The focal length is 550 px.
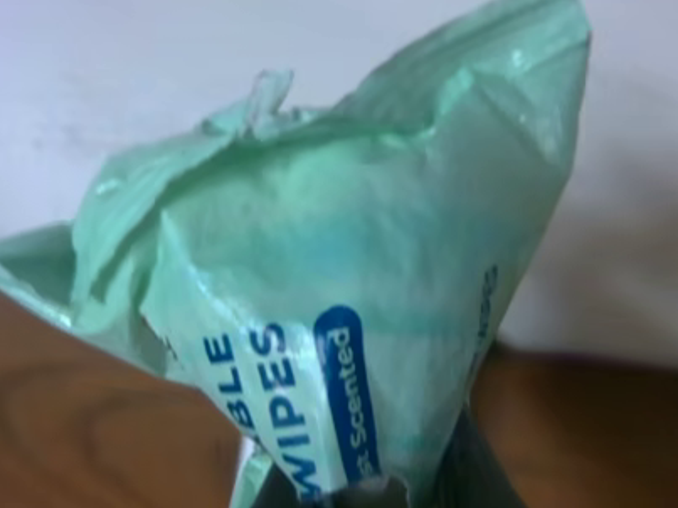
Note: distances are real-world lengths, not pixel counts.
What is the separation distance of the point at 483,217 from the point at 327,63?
0.17m

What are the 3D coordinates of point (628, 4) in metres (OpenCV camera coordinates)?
(0.088, -0.076, 0.160)

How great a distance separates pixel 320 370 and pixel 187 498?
11.67 inches

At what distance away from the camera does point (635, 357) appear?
294mm

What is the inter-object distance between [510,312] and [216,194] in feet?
0.86

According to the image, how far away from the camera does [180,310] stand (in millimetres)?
67

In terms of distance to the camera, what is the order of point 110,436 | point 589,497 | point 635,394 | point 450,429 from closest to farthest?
point 450,429 < point 589,497 < point 635,394 < point 110,436

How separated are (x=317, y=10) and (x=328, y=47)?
0.01 m

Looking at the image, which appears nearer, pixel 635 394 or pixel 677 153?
pixel 677 153

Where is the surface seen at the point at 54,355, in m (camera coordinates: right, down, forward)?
(-0.211, 0.076, 0.414)

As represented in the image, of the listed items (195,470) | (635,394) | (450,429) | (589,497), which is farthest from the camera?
(195,470)

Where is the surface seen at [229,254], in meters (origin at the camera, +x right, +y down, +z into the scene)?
(-0.013, 0.000, 0.065)

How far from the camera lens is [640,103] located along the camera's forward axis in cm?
18.3

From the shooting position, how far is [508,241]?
76mm

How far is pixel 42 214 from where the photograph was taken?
1.333ft

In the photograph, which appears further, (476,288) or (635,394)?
(635,394)

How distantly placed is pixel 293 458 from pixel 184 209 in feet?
0.11

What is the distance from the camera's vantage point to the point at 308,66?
8.81 inches

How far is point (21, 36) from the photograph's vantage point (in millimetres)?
273

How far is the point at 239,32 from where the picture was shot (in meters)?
0.23

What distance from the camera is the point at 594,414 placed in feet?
0.94

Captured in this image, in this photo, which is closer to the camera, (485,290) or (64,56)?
(485,290)

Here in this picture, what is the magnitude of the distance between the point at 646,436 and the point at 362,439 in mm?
269
